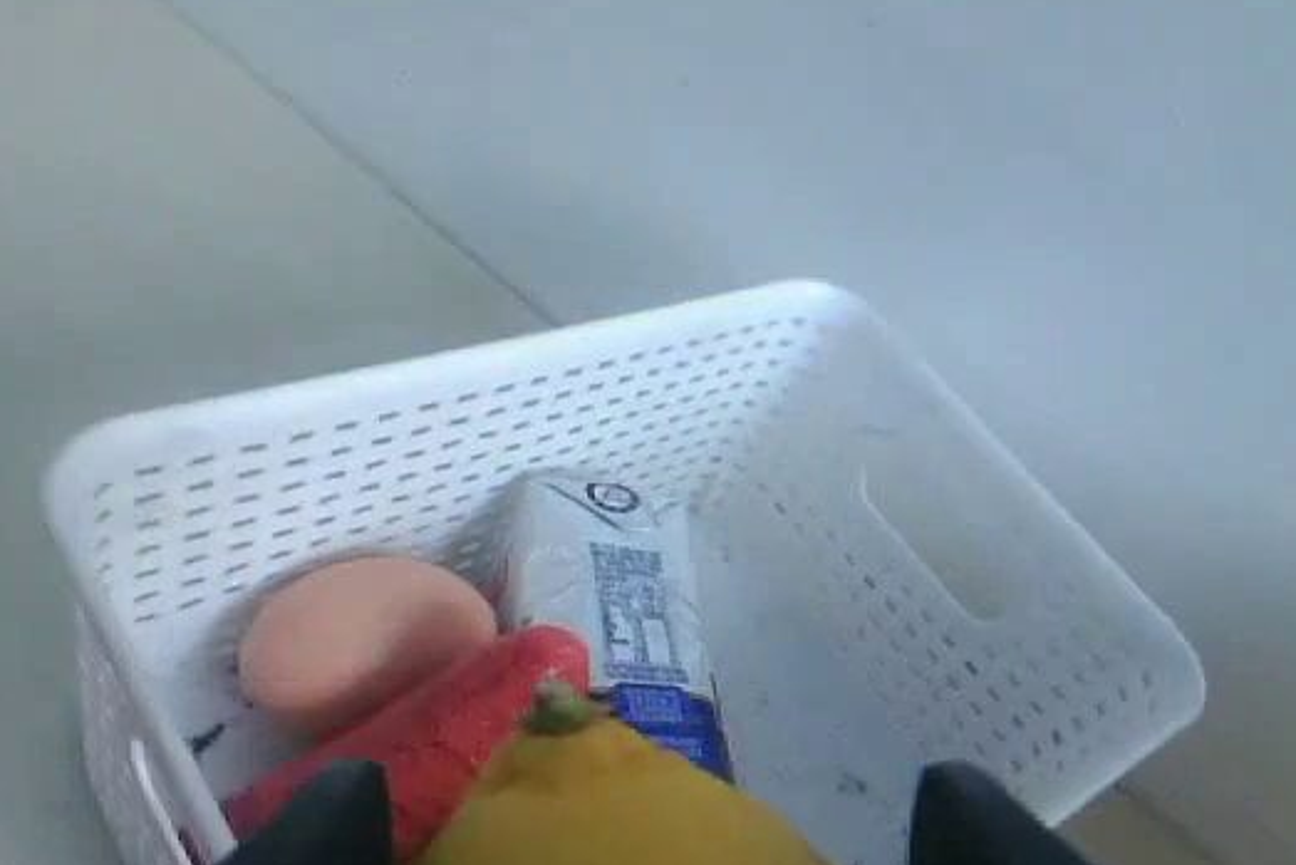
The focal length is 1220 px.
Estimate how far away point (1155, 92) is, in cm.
28.3
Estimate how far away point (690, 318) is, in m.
0.297
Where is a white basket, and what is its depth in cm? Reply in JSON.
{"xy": [838, 482], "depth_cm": 34.0}
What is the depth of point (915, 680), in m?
0.334
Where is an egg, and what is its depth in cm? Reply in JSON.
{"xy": [370, 625], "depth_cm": 25.9}
